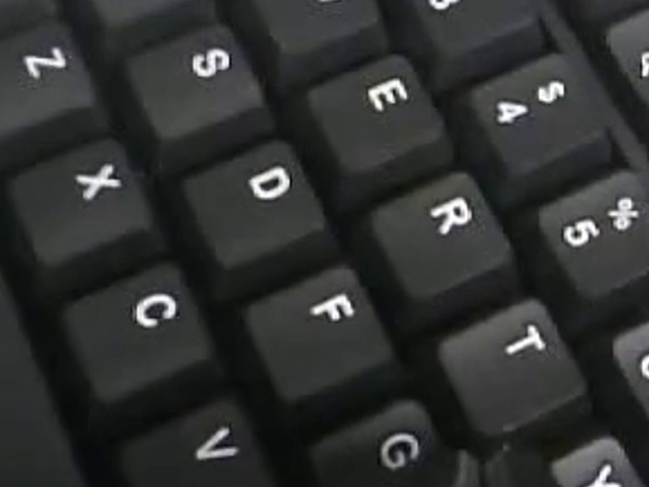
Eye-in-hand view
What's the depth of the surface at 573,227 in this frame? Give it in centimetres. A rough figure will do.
14 cm.
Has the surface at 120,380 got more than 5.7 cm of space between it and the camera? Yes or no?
Yes.
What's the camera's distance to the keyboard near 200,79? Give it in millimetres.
148 mm.
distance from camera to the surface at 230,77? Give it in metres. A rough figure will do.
0.15 m.
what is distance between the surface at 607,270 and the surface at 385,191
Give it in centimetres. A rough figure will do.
3 cm.
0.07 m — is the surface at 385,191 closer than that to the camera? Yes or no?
No.
